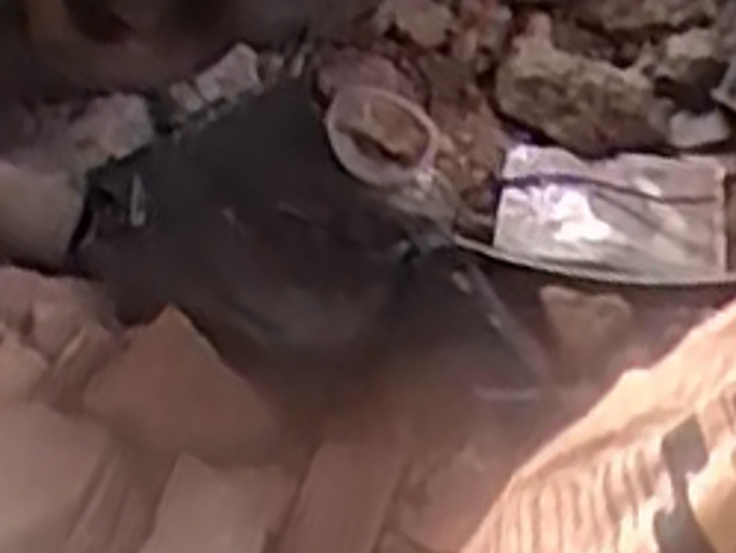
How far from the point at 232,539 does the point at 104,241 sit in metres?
0.210

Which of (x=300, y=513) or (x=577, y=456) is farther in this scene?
(x=300, y=513)

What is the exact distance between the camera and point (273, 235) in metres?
0.968

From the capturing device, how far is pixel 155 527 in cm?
86.9

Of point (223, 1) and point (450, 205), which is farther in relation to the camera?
point (450, 205)

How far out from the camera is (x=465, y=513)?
2.931ft

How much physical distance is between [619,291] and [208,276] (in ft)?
0.757

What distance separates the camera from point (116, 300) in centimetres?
97.3

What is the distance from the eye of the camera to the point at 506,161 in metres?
1.022

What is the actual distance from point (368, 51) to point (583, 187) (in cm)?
18.6

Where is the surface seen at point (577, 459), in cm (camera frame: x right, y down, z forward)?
(6.8, 5.9, 55.7)

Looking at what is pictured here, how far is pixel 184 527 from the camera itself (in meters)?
0.868

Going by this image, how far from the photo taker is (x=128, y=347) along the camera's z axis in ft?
3.134

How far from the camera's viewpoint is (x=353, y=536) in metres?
0.873

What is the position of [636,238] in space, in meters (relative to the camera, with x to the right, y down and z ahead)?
(0.157, -0.022, 0.991)

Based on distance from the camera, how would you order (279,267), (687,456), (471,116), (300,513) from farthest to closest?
1. (471,116)
2. (279,267)
3. (300,513)
4. (687,456)

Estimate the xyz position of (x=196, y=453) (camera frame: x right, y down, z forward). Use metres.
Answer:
(-0.090, 0.093, 0.903)

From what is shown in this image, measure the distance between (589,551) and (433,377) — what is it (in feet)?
1.309

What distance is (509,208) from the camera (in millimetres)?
995

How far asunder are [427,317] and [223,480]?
0.488 feet

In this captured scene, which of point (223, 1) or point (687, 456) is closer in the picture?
point (687, 456)

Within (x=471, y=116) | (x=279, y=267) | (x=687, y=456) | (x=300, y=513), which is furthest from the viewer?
(x=471, y=116)

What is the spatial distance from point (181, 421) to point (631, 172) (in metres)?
0.304
